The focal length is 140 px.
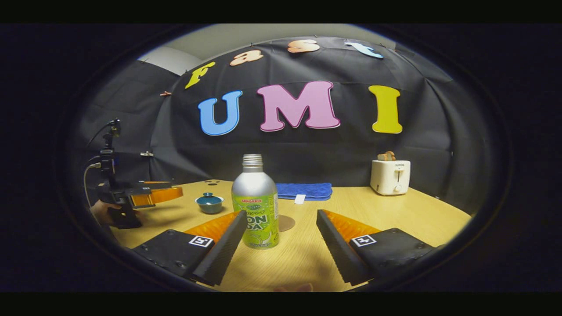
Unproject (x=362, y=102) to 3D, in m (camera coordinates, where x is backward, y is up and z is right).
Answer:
(-0.476, 0.288, 0.343)

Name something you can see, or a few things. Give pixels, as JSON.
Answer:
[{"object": "water bottle", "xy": [256, 204]}]

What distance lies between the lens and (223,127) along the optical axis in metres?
0.66

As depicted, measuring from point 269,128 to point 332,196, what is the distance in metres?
0.42

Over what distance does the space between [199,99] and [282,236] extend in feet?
2.92

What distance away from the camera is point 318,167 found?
0.59 m

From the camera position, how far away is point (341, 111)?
1.676ft

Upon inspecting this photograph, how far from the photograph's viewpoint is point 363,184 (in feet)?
1.80

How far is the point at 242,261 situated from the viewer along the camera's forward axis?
0.508ft

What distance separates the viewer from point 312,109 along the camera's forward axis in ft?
1.78

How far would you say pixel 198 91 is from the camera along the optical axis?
0.65m

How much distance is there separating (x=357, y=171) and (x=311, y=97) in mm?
414

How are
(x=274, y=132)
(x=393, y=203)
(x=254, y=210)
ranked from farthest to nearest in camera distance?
(x=274, y=132) → (x=393, y=203) → (x=254, y=210)

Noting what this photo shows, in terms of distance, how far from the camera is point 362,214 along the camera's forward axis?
0.29 metres

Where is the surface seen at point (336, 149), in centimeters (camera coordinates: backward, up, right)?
(-55.3, 6.1, 23.1)

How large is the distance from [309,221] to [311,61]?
739 millimetres

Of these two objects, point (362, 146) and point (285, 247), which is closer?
point (285, 247)

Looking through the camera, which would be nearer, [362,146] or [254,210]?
[254,210]
